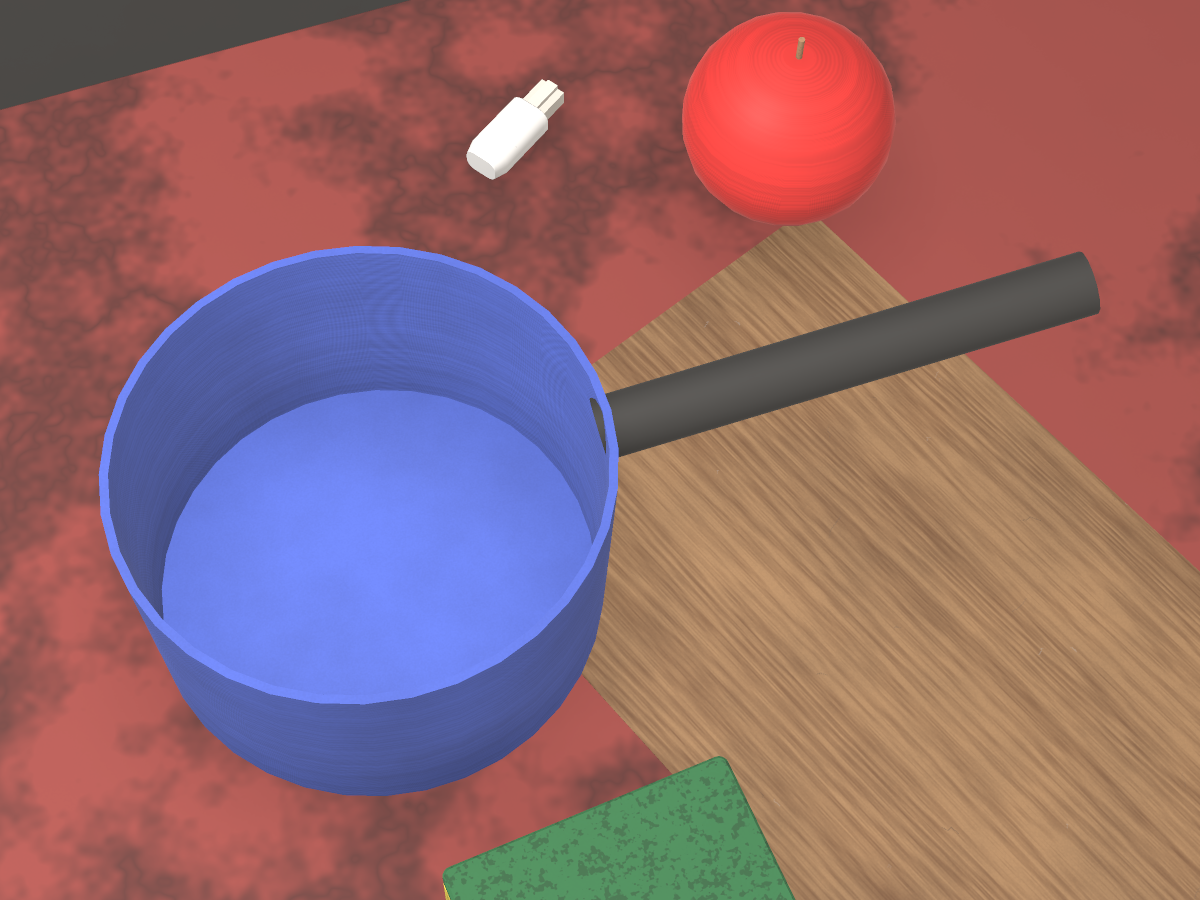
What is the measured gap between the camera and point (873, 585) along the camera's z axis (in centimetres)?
76.1

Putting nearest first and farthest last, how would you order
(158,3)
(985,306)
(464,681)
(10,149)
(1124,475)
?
(464,681), (985,306), (1124,475), (10,149), (158,3)

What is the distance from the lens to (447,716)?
660 mm

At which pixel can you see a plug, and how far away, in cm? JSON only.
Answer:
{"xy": [514, 130], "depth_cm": 83.9}

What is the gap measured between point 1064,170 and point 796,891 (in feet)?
1.086

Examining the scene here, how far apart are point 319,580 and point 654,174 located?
0.226 metres

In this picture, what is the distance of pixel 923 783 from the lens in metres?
0.725

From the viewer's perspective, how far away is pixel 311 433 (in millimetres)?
781

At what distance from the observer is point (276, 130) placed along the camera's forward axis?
85.3cm

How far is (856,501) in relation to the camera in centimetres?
77.7

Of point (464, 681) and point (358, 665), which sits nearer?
point (464, 681)

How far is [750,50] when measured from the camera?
78.4 centimetres

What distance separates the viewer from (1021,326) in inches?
26.87

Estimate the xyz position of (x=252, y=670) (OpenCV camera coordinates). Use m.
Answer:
(-0.125, 0.079, 0.735)

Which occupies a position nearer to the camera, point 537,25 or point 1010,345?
point 1010,345

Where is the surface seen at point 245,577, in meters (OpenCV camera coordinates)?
(-0.130, 0.047, 0.752)

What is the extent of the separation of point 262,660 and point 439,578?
0.231ft

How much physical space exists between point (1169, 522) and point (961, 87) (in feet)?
0.704
